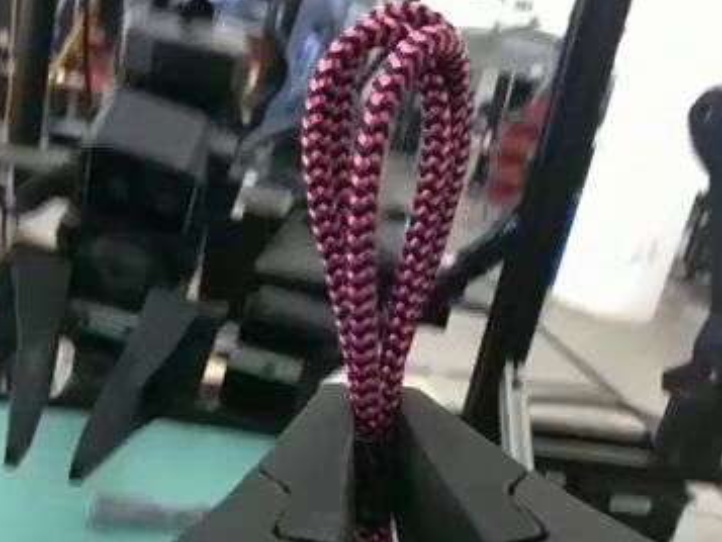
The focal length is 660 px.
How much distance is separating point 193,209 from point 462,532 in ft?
0.856

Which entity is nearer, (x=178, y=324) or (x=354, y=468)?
(x=354, y=468)

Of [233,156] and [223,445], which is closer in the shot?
[233,156]

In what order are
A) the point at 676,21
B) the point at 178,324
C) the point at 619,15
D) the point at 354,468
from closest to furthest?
the point at 354,468
the point at 178,324
the point at 619,15
the point at 676,21

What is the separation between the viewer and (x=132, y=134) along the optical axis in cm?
29.0

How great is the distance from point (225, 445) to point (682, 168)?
143.05 inches

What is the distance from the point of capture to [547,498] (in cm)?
6.8

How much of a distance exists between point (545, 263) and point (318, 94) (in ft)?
1.679

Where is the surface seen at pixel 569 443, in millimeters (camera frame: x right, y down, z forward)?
(207, 173, 663)

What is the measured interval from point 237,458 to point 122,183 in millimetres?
372

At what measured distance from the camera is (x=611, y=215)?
3.720 metres

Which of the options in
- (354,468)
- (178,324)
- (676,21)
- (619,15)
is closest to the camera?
(354,468)

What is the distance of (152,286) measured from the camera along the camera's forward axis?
29.3 centimetres

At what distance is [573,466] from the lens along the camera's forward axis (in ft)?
2.135

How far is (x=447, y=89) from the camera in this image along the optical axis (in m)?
0.089

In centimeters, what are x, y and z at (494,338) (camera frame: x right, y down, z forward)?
(11.7, 6.1, 59.0)

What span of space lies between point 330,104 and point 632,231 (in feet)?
12.935

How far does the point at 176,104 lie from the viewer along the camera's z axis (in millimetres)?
305

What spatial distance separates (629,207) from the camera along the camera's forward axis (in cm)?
370.6

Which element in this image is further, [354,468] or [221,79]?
[221,79]

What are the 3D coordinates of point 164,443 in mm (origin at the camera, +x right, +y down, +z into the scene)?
(-183, 161, 591)

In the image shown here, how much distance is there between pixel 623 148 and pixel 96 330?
3.760m

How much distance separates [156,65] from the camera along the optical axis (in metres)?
0.302
